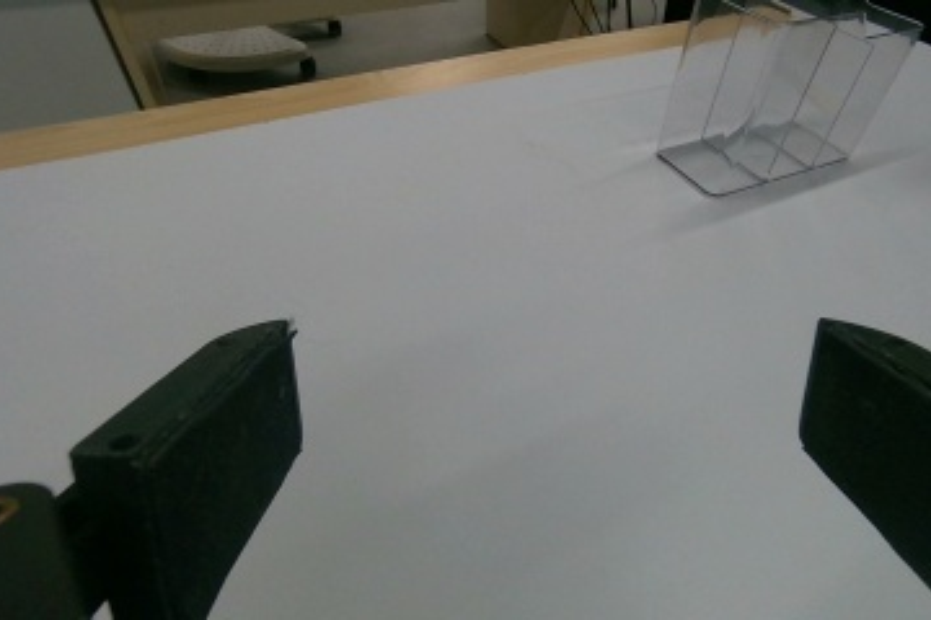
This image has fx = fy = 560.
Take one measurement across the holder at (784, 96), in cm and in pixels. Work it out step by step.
Physical size ≈ 13.3 cm
Edge pixels: (668, 98), (883, 98)
Size in pixels = 883 - 668 = 215 px
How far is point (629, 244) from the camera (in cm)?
30.5
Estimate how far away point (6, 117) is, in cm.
110.9
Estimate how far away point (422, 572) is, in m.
0.182
